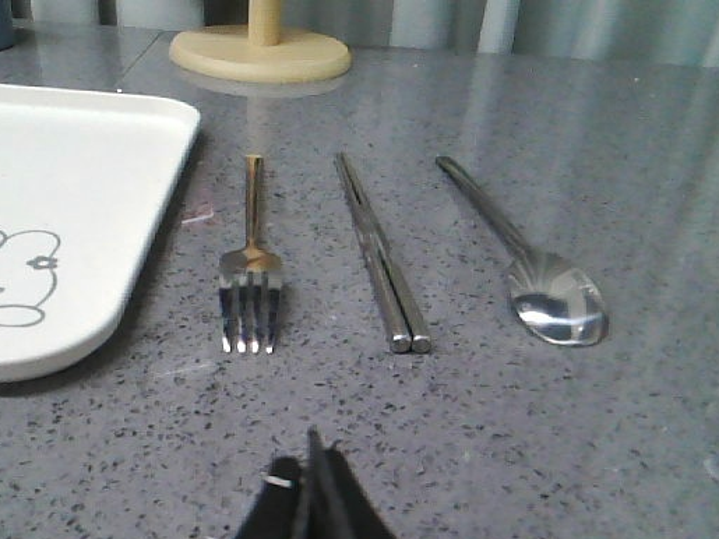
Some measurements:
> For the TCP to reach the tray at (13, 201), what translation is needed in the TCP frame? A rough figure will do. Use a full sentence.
In gripper coordinates, the offset from the fingertips to the tray is 5 in left, 0 in up and 9 in forward.
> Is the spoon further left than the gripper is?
no
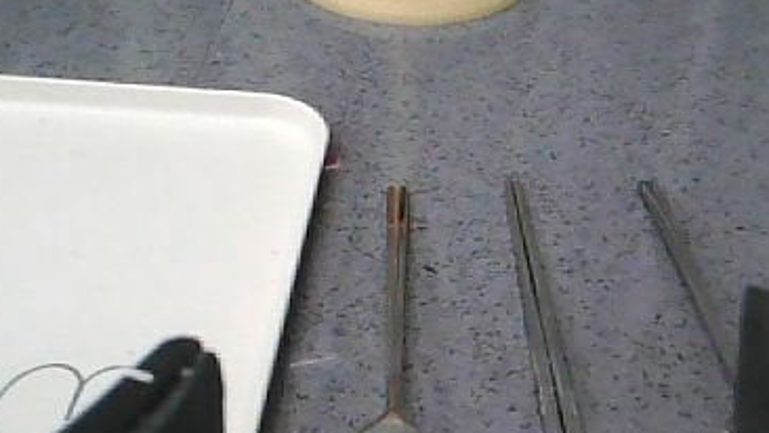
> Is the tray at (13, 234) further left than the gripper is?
yes
